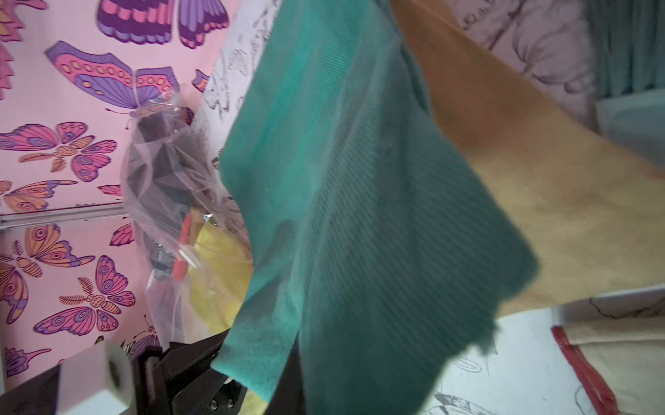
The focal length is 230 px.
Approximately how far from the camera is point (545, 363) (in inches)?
6.22

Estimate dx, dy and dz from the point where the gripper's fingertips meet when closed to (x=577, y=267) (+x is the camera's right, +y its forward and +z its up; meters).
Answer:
(0.138, 0.033, 0.018)

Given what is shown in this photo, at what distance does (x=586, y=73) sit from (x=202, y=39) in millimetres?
507

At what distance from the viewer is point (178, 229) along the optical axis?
414 millimetres

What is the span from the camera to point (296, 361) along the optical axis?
2.84 inches

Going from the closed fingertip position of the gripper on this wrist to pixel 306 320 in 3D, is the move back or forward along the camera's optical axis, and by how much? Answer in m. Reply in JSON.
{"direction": "back", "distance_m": 0.023}

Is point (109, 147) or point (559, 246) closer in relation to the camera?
point (559, 246)

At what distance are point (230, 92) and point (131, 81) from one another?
0.675 ft

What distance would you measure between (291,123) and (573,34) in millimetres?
184

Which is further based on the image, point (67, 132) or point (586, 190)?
point (67, 132)

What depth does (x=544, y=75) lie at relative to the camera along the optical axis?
142mm

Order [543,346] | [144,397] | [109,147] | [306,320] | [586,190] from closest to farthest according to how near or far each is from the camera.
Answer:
[306,320], [586,190], [543,346], [144,397], [109,147]

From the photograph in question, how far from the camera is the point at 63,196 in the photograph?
0.665 m

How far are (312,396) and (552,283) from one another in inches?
6.24

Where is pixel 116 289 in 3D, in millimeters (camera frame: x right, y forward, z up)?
(-663, 736, -256)

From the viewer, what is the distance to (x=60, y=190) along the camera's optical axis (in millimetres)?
634

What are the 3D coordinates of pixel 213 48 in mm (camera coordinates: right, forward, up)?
(-211, 436, 270)

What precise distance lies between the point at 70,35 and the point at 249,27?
265 mm

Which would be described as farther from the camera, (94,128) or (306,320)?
(94,128)

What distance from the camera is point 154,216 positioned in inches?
17.09

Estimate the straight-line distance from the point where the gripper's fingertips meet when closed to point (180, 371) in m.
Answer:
0.168

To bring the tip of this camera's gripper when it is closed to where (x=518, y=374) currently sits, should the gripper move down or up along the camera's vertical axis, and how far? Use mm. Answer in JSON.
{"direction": "down", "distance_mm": 66}

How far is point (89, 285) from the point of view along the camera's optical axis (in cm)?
70.2

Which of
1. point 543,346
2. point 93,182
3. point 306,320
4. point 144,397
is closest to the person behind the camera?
point 306,320

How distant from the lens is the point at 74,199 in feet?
2.273

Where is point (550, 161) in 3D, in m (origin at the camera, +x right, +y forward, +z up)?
(0.119, 0.124, 0.021)

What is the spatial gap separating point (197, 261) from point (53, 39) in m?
0.369
